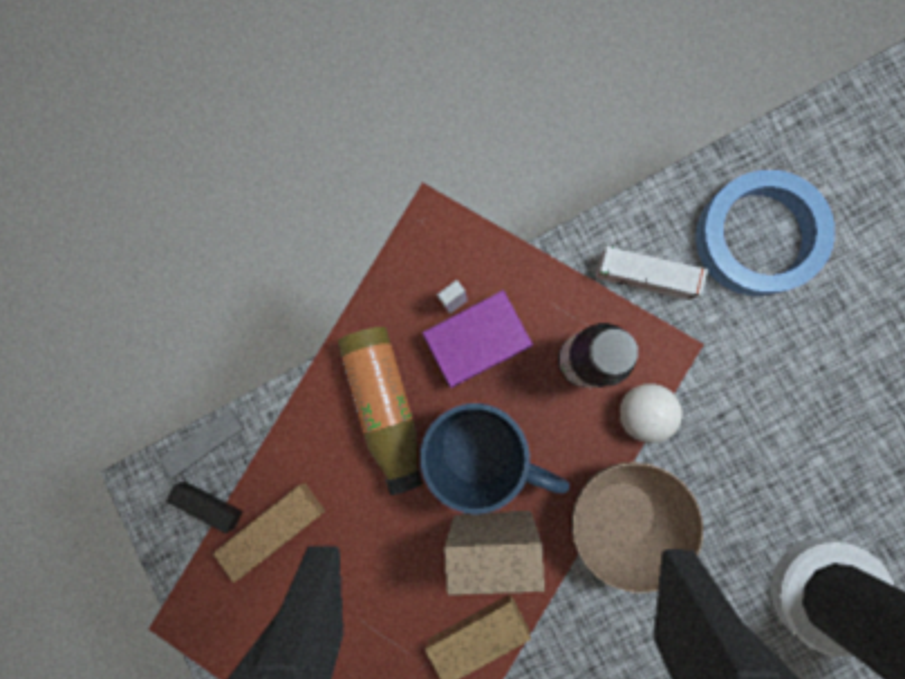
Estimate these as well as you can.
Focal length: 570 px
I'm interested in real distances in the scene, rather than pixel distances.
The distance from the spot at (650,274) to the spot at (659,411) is 11cm.
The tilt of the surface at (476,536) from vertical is 1°.
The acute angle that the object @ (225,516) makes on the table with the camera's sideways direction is 26°.
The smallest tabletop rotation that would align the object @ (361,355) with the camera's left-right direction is 73°.
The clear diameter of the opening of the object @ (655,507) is 10cm.
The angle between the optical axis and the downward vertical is 6°.
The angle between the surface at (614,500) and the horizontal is 1°.
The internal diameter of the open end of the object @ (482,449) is 7cm.
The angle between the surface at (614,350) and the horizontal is 0°.
